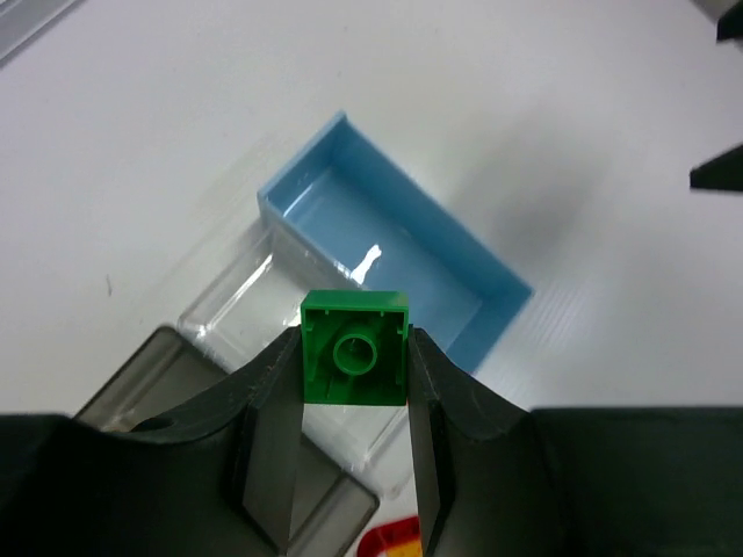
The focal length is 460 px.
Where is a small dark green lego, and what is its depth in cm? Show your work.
Position in the image: (354, 330)
Edge pixels: (354, 291), (354, 404)
Size in pixels = 404 - 291 = 113 px
Real size ≈ 3.5 cm
Depth = focal length × real size / size in pixels = 460 × 3.5 / 113 = 14.2 cm
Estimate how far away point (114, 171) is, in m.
0.311
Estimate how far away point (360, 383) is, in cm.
14.0
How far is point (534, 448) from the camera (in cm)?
3.8
